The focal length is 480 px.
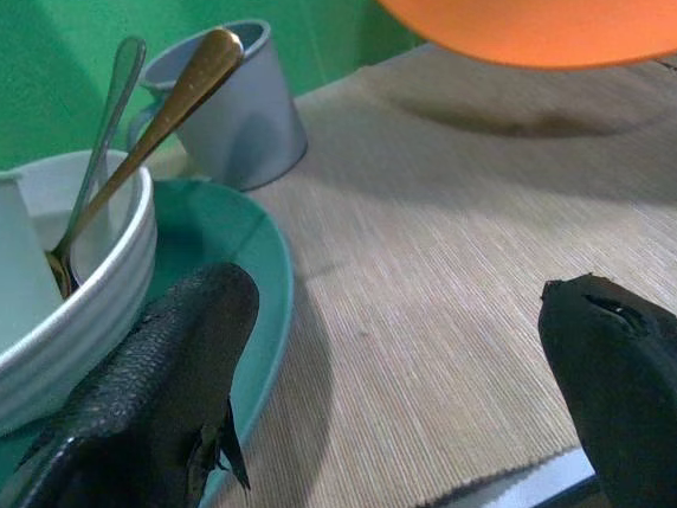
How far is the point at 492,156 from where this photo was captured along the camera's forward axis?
0.851 feet

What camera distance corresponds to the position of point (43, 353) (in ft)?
0.487

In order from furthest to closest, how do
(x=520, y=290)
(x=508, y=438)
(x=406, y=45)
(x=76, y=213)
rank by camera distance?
(x=406, y=45), (x=76, y=213), (x=520, y=290), (x=508, y=438)

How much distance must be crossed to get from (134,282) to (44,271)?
0.116 feet

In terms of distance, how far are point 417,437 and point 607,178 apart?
0.154 metres

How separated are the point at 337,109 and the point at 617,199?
20.6 cm

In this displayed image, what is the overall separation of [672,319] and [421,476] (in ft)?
0.357

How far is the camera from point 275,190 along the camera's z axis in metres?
0.298

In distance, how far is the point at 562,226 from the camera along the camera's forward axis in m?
0.209

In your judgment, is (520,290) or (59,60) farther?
(59,60)

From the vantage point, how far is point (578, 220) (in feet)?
0.687

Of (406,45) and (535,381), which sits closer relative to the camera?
(535,381)

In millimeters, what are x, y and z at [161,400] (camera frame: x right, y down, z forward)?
(-23, 19, 63)

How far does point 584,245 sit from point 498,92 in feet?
0.482

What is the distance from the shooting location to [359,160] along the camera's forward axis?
296mm

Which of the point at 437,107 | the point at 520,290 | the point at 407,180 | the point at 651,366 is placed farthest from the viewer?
the point at 437,107

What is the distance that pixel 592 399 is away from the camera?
0.256 ft

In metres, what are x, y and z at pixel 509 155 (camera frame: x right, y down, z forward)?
(0.093, -0.053, 0.256)

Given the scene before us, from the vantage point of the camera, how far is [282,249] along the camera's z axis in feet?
0.674

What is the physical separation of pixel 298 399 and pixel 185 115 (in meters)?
0.130

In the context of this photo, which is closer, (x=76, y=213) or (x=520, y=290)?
(x=520, y=290)

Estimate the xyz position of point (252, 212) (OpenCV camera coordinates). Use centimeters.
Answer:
(-4.1, -2.0, 23.2)

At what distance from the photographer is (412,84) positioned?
349 mm
